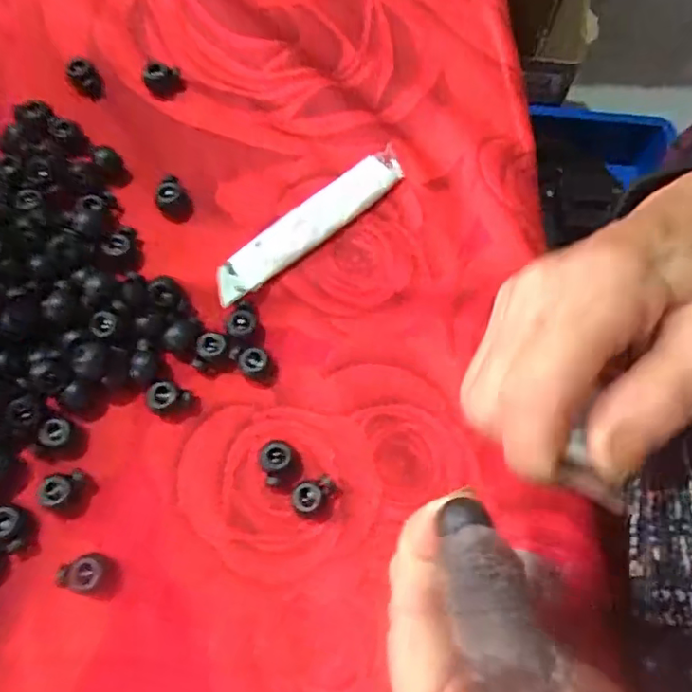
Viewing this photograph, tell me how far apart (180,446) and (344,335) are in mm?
89

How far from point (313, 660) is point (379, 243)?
0.183m

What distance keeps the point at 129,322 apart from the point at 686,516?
9.23 inches

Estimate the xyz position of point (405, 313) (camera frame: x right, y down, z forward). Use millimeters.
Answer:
(28, -15, 275)

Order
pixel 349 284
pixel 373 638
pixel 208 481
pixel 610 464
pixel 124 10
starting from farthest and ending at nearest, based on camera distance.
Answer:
pixel 124 10
pixel 349 284
pixel 208 481
pixel 373 638
pixel 610 464

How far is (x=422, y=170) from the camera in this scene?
0.965 feet

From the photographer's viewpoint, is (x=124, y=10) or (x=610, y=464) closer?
(x=610, y=464)

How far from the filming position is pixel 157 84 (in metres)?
0.306

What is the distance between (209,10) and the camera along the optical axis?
1.048 ft

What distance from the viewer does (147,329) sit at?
25.9cm

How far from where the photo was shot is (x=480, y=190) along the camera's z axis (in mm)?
291

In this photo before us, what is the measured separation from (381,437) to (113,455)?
11.6 centimetres

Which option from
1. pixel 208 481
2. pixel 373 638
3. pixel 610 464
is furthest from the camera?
pixel 208 481

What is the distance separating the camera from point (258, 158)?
29.6 cm

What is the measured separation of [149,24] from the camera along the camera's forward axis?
32.4 cm

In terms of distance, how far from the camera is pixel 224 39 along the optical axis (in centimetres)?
31.4

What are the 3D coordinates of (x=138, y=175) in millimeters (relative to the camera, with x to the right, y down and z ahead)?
(-105, -86, 294)

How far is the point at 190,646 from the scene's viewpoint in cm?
22.5

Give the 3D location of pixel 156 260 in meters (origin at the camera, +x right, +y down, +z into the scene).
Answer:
(-0.089, -0.040, 0.273)

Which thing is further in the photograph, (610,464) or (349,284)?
(349,284)

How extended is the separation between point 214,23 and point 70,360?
0.661 ft

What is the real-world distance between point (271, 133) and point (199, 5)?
9.1cm

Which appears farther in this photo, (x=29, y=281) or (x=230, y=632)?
(x=29, y=281)
